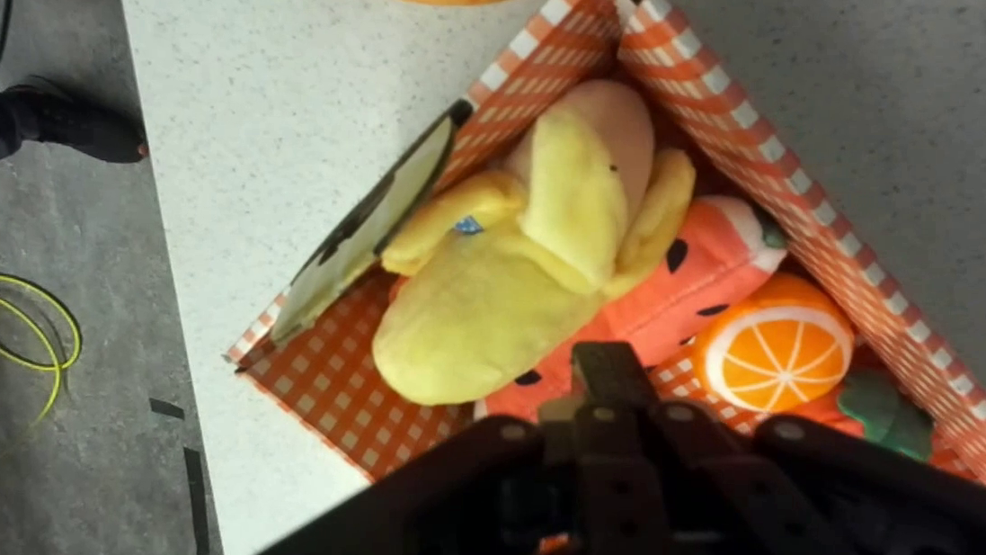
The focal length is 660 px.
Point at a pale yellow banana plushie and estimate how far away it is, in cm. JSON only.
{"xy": [577, 209], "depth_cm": 17.0}
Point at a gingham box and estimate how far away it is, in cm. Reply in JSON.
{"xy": [581, 40], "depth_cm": 16.3}
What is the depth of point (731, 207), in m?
0.213
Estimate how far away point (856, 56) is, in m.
0.225
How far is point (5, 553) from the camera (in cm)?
235.1
